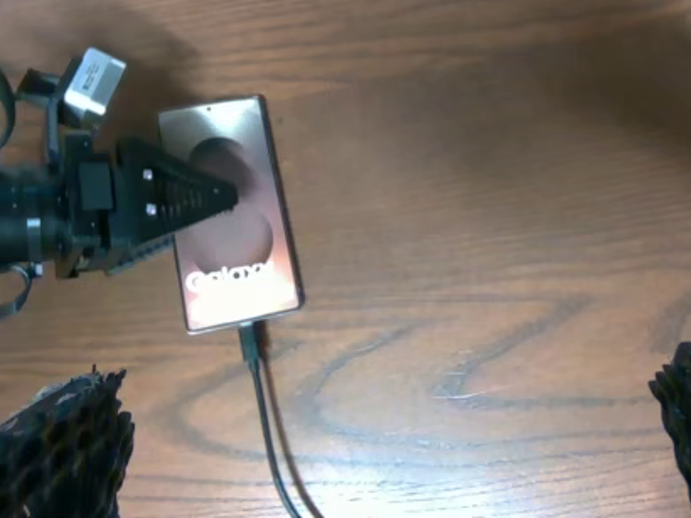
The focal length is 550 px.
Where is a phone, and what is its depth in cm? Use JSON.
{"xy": [240, 284], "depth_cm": 38.0}
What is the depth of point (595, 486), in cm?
32.5
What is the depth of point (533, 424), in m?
0.338
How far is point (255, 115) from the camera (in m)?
0.411
